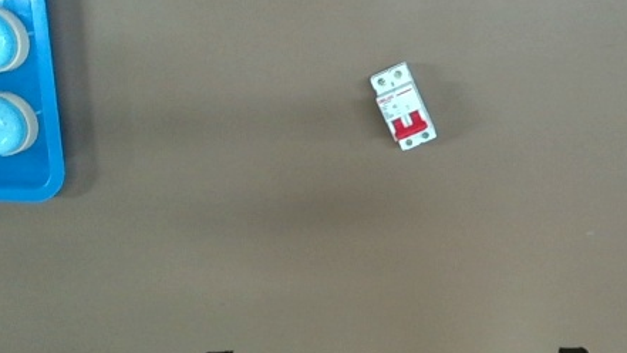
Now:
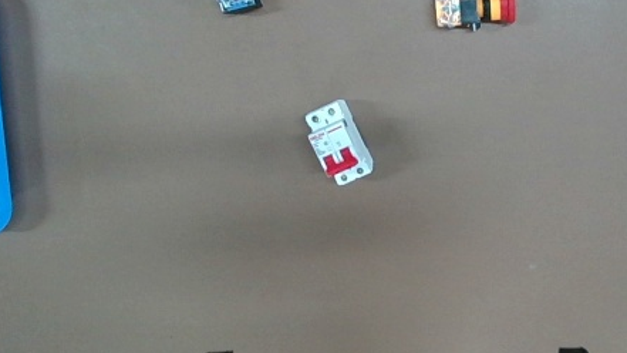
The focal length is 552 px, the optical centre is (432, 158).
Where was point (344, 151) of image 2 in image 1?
[414, 114]
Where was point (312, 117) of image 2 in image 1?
[377, 80]
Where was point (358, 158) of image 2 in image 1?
[427, 122]
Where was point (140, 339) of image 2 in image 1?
[192, 306]
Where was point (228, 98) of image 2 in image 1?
[286, 61]
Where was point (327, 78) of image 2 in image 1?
[390, 41]
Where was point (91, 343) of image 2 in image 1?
[143, 310]
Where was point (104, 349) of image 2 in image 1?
[155, 316]
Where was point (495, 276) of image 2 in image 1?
[553, 243]
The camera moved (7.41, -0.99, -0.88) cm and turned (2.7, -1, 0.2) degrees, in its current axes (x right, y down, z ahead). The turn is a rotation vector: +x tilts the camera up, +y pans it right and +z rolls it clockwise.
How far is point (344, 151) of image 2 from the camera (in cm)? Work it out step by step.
Same point in image 1: (414, 114)
Lens distortion: small
With the camera's turn undone = (414, 114) rotated by (-2.7, 1, -0.2) degrees = (424, 140)
Parallax in x = 424 - 344 = 80 px
Pixels from centre = 424 - 432 = -8 px
Depth = (focal length * move right - pixels from centre * move ahead) / parallax = (552 * 7.41 - (-8) * (-0.88)) / 80 = (4090.32 - 7.04) / 80 = 4083.28 / 80 = 51.0 cm
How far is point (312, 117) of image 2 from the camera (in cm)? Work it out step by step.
Same point in image 1: (377, 80)
Lens distortion: small
With the camera's turn undone = (377, 80) rotated by (-2.7, 1, -0.2) degrees = (387, 107)
Parallax in x = 387 - 312 = 75 px
Pixels from centre = 387 - 432 = -45 px
Depth = (focal length * move right - pixels from centre * move ahead) / parallax = (552 * 7.41 - (-45) * (-0.88)) / 75 = (4090.32 - 39.6) / 75 = 4050.72 / 75 = 54.0 cm
